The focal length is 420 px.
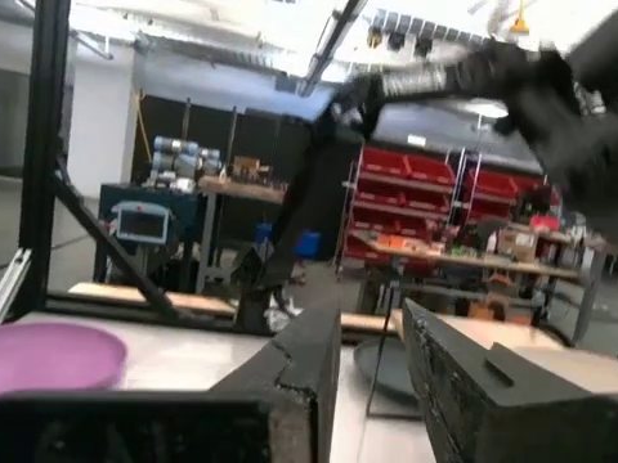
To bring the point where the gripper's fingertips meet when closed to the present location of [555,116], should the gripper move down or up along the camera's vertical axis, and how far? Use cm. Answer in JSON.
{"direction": "up", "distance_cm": 12.0}

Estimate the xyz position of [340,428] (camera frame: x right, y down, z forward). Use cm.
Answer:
(3.8, 23.6, 49.3)

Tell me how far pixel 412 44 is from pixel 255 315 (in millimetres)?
4157

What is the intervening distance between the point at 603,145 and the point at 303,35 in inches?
171.64

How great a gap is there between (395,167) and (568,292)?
6.053 ft

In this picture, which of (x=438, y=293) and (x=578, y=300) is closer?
(x=438, y=293)

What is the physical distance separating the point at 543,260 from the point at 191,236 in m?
2.958

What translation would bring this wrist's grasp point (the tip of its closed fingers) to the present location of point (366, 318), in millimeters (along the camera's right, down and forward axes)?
(108, 167, 779)

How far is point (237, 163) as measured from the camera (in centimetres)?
335.3

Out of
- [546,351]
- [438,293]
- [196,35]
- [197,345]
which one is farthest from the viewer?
[196,35]

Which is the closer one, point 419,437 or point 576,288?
point 419,437

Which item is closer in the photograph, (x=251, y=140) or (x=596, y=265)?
(x=596, y=265)

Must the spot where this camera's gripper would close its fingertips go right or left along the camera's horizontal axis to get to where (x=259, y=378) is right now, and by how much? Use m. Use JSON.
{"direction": "left", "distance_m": 0.022}

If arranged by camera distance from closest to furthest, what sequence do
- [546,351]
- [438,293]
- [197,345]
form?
1. [546,351]
2. [197,345]
3. [438,293]

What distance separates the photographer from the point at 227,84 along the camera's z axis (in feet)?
15.134

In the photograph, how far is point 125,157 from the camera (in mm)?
4471

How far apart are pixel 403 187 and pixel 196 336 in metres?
3.400

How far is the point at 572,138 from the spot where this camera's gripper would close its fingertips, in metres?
0.300

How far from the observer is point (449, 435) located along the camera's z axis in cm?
7.2

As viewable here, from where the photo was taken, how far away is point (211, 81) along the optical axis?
4600 mm

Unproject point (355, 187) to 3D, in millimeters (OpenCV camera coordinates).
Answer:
(434, -408, 3820)

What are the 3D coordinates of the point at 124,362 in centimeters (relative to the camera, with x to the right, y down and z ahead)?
(-22.7, 16.1, 51.7)

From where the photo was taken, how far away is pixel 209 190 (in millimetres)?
2628

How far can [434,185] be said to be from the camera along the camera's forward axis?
12.721 ft

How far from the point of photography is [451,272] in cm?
315.7

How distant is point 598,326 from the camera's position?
11.810 ft

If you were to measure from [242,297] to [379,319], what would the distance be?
1.044 feet
